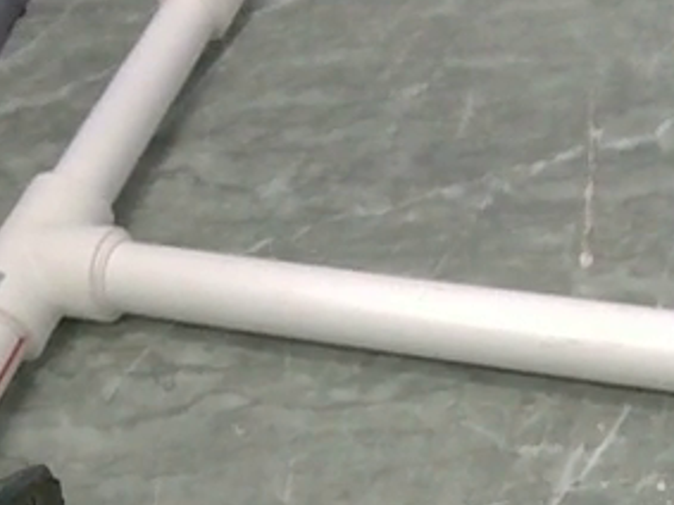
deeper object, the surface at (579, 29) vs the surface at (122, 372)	the surface at (579, 29)
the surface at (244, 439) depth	33.5 cm
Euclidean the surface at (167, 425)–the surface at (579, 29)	25.6 cm
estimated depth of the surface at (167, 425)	34.4 cm
